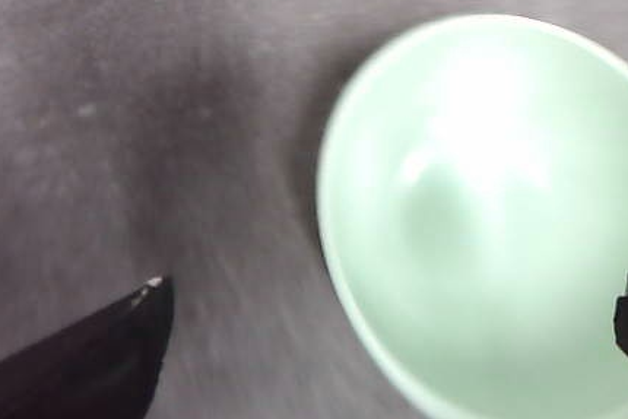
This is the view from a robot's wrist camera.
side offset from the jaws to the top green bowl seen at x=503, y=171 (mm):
right by 42
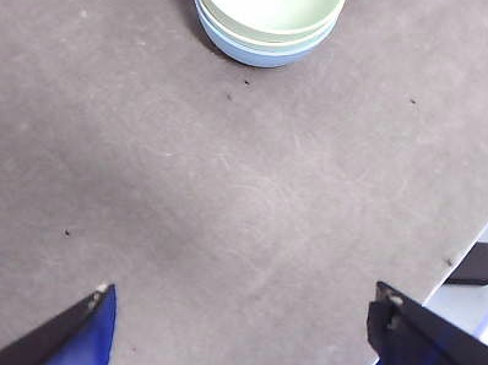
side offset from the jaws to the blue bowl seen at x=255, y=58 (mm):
right by 10
